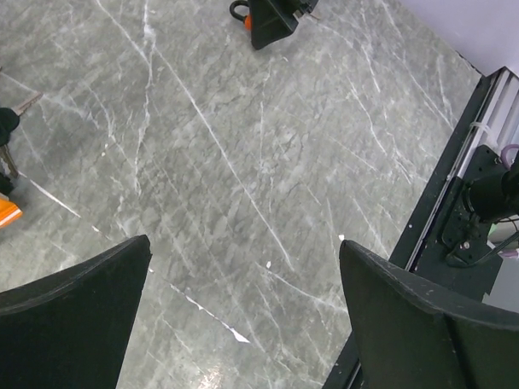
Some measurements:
### what's the side-to-side gap from the fingers to the orange bag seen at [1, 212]
In the left-right direction, the orange bag is displaced from the claw by 9 in to the left.

### What's the camera's distance to the orange bag?
The depth of the orange bag is 12 in.

